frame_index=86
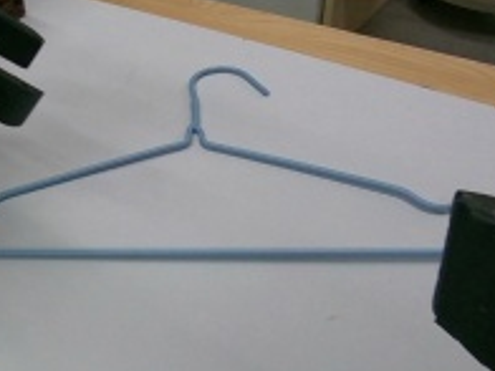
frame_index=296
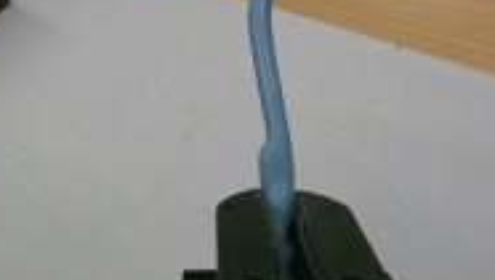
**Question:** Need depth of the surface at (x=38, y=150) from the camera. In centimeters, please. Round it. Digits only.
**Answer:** 26

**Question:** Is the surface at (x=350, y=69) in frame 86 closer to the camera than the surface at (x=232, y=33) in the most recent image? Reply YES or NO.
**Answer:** NO

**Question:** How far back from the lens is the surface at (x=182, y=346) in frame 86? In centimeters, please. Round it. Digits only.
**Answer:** 25

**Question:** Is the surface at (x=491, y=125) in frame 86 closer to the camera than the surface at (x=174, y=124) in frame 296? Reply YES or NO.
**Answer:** NO

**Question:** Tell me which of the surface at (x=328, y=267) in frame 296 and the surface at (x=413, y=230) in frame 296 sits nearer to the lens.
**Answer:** surface at (x=328, y=267) in frame 296

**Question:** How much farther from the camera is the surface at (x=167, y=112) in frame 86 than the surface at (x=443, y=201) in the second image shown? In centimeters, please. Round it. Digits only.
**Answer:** 19

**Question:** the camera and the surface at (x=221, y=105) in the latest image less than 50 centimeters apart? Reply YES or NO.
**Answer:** YES

